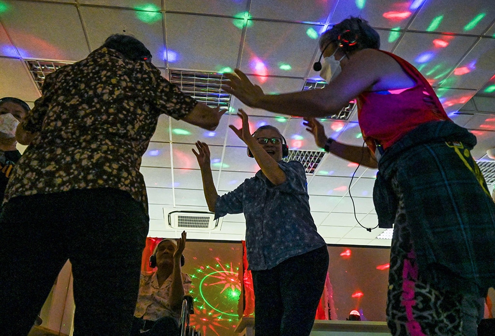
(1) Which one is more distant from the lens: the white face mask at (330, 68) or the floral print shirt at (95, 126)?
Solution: the white face mask
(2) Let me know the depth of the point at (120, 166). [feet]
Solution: 6.0 feet
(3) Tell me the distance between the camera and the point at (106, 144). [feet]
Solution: 6.0 feet
